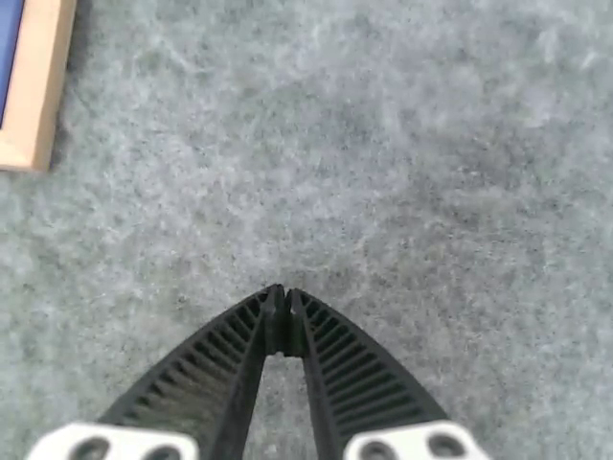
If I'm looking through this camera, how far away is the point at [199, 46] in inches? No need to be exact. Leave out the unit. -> 5
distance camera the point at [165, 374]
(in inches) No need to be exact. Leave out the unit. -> 4
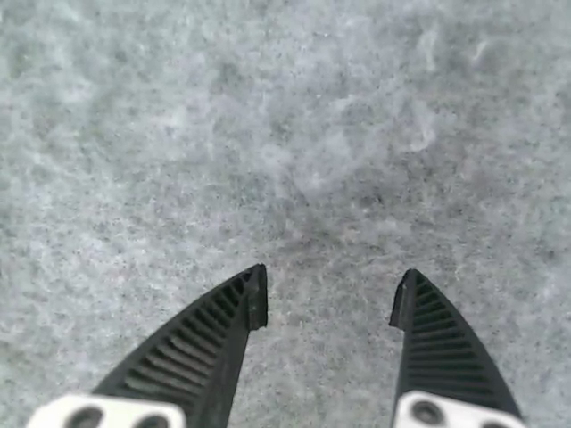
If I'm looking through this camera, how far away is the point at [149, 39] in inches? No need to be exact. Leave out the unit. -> 5
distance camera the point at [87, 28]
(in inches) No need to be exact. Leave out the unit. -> 5
